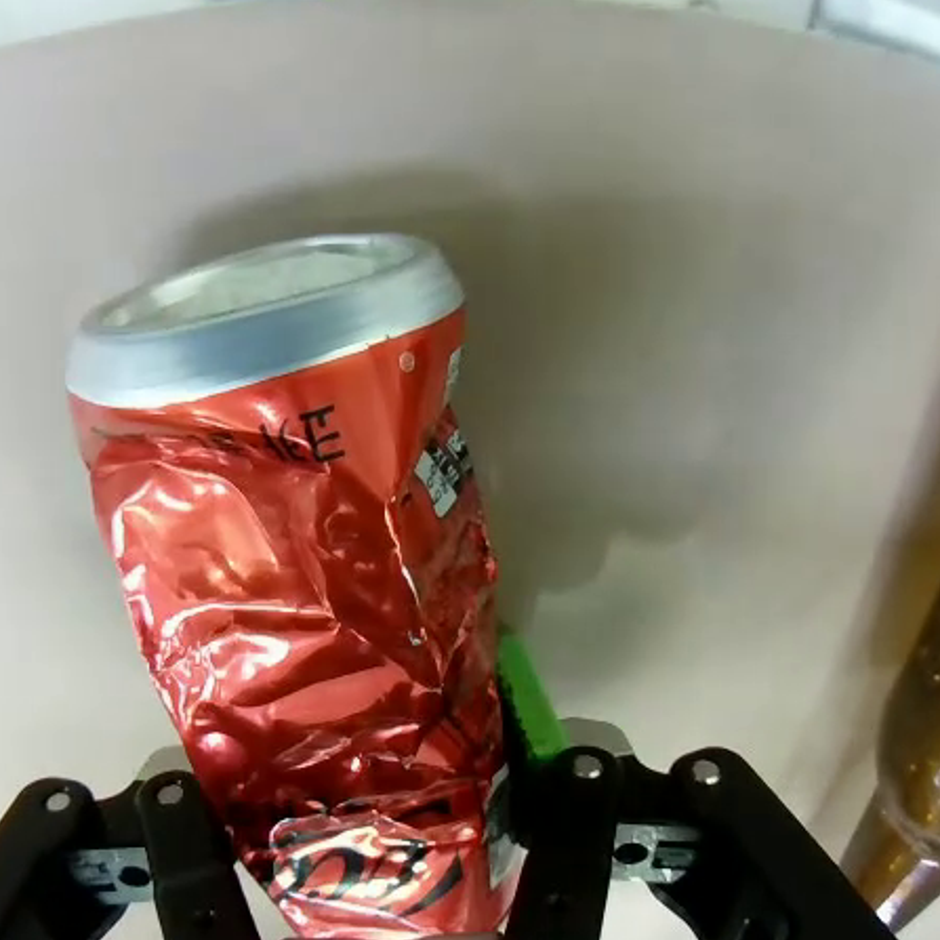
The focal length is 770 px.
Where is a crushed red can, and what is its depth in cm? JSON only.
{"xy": [291, 516], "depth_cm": 8.8}
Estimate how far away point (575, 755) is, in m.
0.105
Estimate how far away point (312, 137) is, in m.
0.106
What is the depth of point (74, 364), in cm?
9.2
